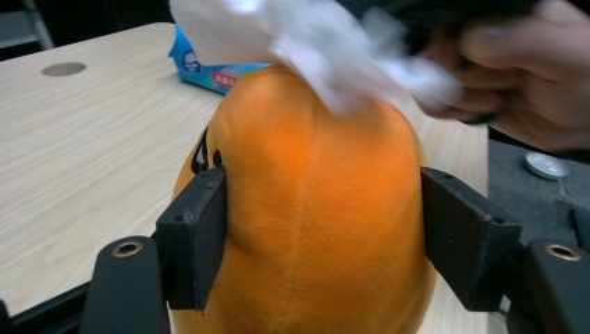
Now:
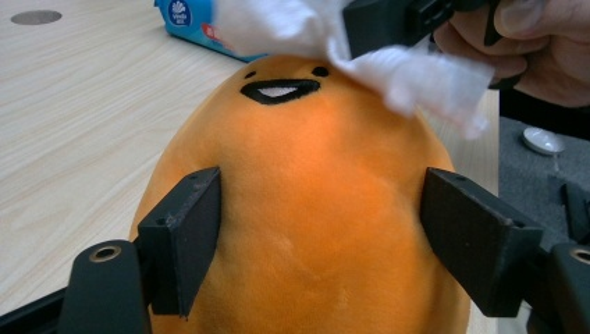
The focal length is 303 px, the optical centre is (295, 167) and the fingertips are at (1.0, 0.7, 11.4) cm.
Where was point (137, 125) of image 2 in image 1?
[153, 166]
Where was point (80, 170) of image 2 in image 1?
[103, 208]
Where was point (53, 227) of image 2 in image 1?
[80, 261]
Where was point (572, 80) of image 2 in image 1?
[546, 121]
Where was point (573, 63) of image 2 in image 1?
[545, 103]
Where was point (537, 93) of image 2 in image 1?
[514, 134]
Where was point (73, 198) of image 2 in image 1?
[97, 233]
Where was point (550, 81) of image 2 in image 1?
[526, 122]
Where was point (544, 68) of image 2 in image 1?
[519, 109]
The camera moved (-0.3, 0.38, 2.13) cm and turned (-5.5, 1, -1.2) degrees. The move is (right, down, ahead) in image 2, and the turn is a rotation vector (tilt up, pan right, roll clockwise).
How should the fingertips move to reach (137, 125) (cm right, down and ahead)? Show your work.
In image 1: (153, 166)
Lens distortion: small
With the camera's turn undone = (153, 166) rotated by (5.5, -1, 1.2) degrees = (146, 134)
Parallax in x = 146 - 137 = 9 px, too small to triangulate
Depth by eye ≈ 23.5 cm
Right of the camera = (x - centre x) · depth / focal length = (137 - 295) · 23.5 / 303 = -12.3 cm
Down from the camera = (y - centre y) · depth / focal length = (125 - 167) · 23.5 / 303 = -3.3 cm
Offset = (right, down, depth) - fingertips = (-12.3, -3.3, 23.5) - (1.0, 0.7, 11.4) = (-13.3, -4.0, 12.1) cm
Is that point where the fingertips would close? no
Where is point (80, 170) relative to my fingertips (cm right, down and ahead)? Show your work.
In image 1: (103, 208)
Lens distortion: small
With the camera's turn undone = (103, 208) rotated by (5.5, -1, 1.2) degrees = (97, 175)
Parallax in x = 97 - 80 = 17 px
Pixels from centre = 97 - 295 = -198 px
Depth = (focal length · move right - pixels from centre · move ahead) / parallax = (303 · (-0.3) - (-198) · 2.13) / 17 = (-90.9 - (-421.74)) / 17 = 330.84 / 17 = 19.5 cm
Right of the camera ≈ -14.0 cm
Down from the camera ≈ 0.2 cm
Offset = (right, down, depth) - fingertips = (-14.0, 0.2, 19.5) - (1.0, 0.7, 11.4) = (-15.0, -0.5, 8.1) cm
Is that point where the fingertips would close? no
